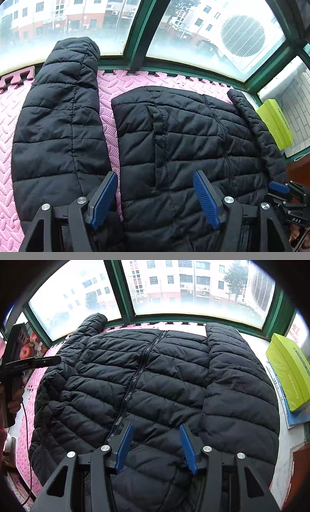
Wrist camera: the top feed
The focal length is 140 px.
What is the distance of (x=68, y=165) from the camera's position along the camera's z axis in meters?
0.137

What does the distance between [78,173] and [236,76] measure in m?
0.712

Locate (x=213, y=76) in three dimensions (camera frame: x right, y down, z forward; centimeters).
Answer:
(23.5, -20.2, 48.9)

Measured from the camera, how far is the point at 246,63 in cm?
46.8

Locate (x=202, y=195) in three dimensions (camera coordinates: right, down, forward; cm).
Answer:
(3.4, 4.8, 8.3)

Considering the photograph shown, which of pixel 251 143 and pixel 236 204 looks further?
pixel 251 143

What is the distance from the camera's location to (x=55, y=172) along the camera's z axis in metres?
0.125

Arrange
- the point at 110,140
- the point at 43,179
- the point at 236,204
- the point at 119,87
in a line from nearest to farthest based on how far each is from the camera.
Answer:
the point at 236,204, the point at 43,179, the point at 110,140, the point at 119,87

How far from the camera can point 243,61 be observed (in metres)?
0.451

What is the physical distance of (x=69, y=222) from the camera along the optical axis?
4.5cm

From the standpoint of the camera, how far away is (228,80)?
54.8cm

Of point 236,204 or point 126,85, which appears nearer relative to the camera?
point 236,204

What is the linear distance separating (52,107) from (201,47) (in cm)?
40.9

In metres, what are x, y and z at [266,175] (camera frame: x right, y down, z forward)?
(0.338, 0.142, 0.284)

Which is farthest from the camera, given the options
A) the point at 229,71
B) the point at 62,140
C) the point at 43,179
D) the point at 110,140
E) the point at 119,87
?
the point at 229,71

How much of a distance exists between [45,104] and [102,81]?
0.154 m

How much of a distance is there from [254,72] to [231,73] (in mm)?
197

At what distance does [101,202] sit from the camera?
68 millimetres

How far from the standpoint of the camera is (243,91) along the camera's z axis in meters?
0.619

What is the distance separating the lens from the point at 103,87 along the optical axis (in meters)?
0.273

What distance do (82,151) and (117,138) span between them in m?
0.078

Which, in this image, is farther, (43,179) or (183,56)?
(183,56)

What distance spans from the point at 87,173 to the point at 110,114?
0.425ft
